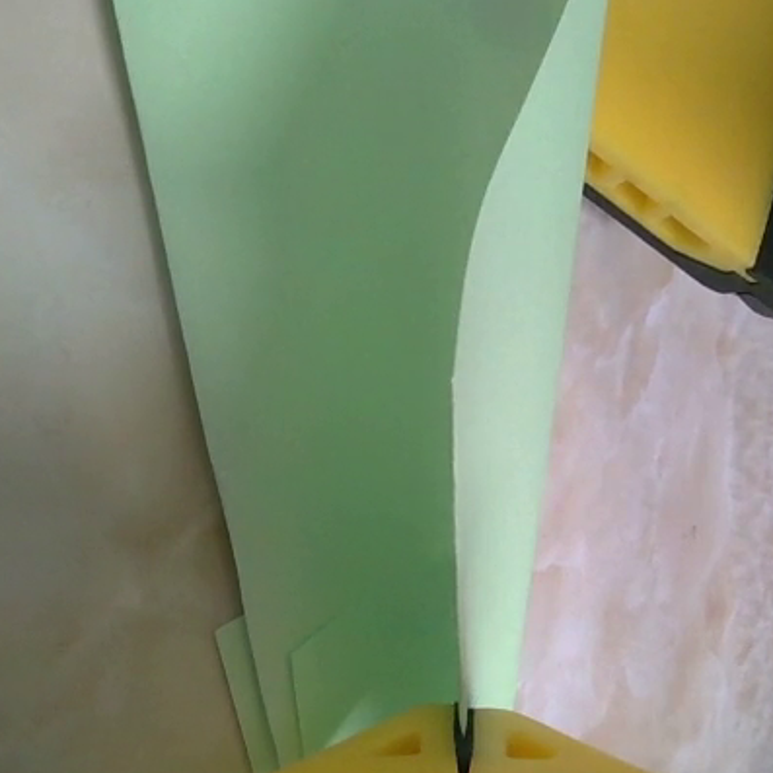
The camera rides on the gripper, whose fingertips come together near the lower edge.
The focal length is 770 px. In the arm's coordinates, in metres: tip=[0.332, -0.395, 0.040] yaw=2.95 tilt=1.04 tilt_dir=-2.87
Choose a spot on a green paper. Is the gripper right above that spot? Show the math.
Green paper: pixel (230, 637)
Where the gripper would land: (334, 712)
Offset right in the image ≈ -0.017 m
Offset up in the image ≈ 0.015 m
Image right, in the arm's axes = (cos(yaw), sin(yaw)) = (cos(2.95), sin(2.95)) = (-0.982, 0.190)
Image up, in the arm's axes = (-sin(yaw), cos(yaw)) = (-0.190, -0.982)
Move = offset right × image right + offset up × image up = -0.017 × (-0.982, 0.190) + 0.015 × (-0.190, -0.982) = (0.014, -0.018) m
New position = tip + move = (0.332, -0.395) + (0.014, -0.018) = (0.346, -0.413) m
Length of the move = √(0.014² + (-0.018)²) = 0.023 m
Lined up (within 0.02 m)? 0.023 ≥ 0.02, so no
